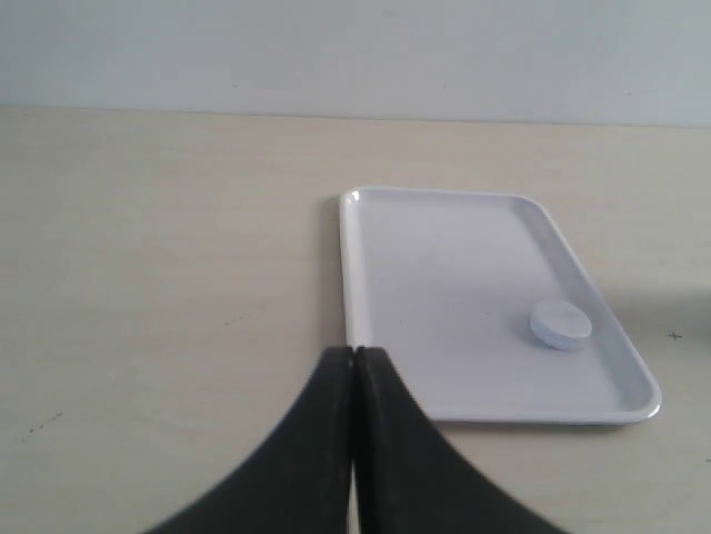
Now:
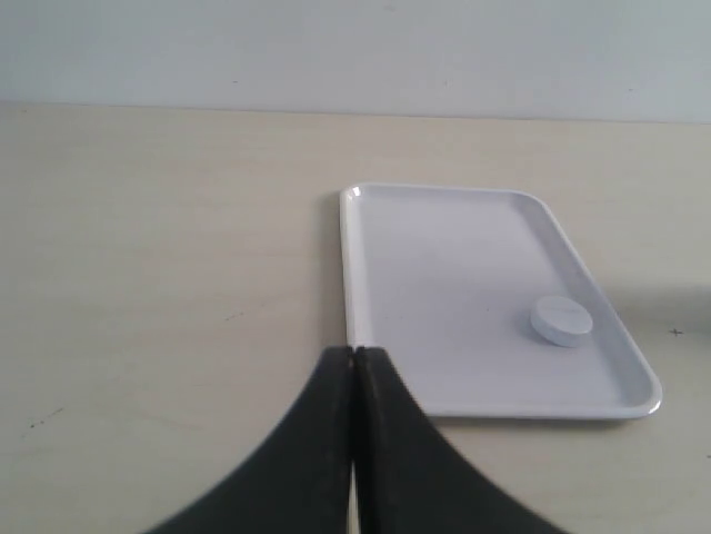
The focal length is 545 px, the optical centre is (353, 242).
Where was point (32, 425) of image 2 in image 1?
[31, 429]
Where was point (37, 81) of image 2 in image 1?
[36, 84]
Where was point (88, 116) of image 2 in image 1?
[87, 119]
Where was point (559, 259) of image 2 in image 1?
[558, 263]
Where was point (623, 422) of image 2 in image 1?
[623, 426]
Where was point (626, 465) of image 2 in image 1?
[625, 469]
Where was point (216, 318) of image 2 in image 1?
[215, 322]
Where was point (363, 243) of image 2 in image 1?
[363, 246]
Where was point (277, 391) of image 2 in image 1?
[276, 394]
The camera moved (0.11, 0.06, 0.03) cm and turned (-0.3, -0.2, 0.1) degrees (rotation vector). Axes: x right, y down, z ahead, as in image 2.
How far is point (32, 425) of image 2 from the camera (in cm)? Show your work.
In image 1: (31, 429)
Lens distortion: small
Without the rotation = (31, 429) rotated by (0.3, 0.2, -0.1) degrees = (34, 426)
Parallax in x = 34 - 32 = 2 px, too small to triangulate
Depth by eye: about 28.4 cm
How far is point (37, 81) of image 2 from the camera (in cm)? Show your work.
In image 1: (36, 84)
Lens distortion: small
Without the rotation = (36, 84) rotated by (0.3, 0.2, -0.1) degrees = (38, 82)
Parallax in x = 38 - 37 = 1 px, too small to triangulate
Depth by eye: about 58.3 cm
